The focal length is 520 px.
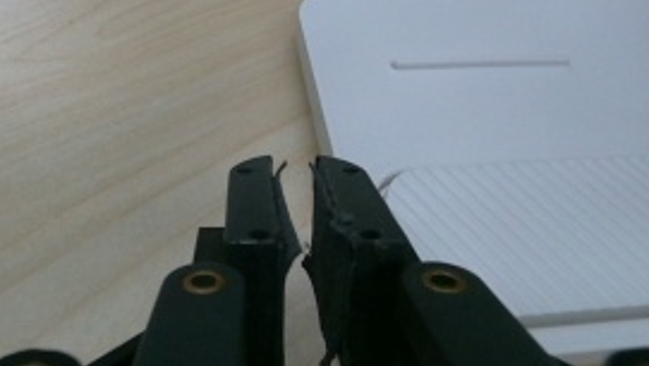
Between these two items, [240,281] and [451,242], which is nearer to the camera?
[240,281]

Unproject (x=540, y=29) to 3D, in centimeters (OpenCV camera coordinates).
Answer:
(6.8, -4.9, 17.4)

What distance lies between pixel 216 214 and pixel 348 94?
4.9 centimetres

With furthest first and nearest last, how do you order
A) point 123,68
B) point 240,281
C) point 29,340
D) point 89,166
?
point 123,68, point 89,166, point 29,340, point 240,281

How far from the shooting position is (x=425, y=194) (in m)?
0.126

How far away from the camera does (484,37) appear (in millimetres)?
168

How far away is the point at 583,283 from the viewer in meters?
0.120

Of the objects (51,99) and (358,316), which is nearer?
(358,316)

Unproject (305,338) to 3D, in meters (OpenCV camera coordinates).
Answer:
(-0.005, 0.034, 0.116)

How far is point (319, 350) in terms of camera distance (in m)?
0.115

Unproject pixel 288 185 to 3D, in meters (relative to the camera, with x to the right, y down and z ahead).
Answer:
(-0.010, 0.001, 0.135)

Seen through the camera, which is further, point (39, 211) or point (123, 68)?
point (123, 68)

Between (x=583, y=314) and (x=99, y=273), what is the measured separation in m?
0.108

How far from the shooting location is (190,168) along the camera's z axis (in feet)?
0.461

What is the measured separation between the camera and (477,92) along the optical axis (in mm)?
155

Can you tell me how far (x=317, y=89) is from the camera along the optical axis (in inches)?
5.73

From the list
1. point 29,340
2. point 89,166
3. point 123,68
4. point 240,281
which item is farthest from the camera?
point 123,68

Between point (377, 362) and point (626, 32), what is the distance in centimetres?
15.5

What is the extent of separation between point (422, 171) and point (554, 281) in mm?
36

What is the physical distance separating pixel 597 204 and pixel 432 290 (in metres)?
0.082

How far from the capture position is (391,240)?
76mm

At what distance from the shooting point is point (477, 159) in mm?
142
